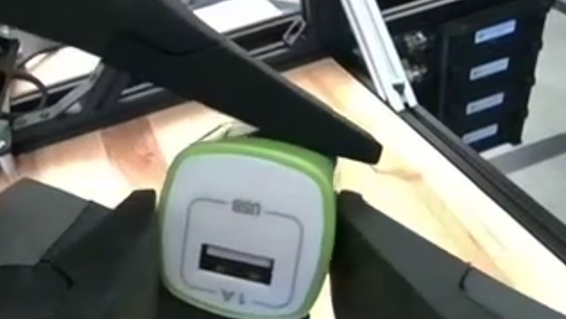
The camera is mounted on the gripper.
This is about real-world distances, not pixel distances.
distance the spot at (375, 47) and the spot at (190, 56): 40.7 cm
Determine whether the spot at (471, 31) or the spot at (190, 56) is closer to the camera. The spot at (190, 56)
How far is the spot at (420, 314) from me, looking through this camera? 7.4 cm
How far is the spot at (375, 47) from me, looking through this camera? 48.3 cm
